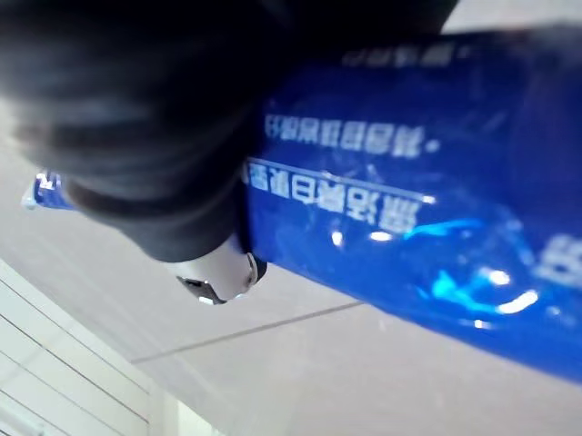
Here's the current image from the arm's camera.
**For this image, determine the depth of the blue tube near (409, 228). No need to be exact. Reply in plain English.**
Close to 2 inches.

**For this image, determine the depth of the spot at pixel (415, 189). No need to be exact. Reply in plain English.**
Close to 2 inches.

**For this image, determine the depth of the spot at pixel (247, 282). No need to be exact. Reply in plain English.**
Close to 4 inches.

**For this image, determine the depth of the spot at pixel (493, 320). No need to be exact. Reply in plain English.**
Close to 2 inches.

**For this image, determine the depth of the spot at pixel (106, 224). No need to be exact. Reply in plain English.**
Close to 3 inches.

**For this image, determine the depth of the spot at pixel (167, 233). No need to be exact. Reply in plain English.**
Close to 3 inches.

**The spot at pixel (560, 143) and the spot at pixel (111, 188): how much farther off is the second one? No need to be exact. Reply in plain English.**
1 inch more distance.

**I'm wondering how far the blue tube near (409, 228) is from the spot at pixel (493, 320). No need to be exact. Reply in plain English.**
Straight line: 1 inch.

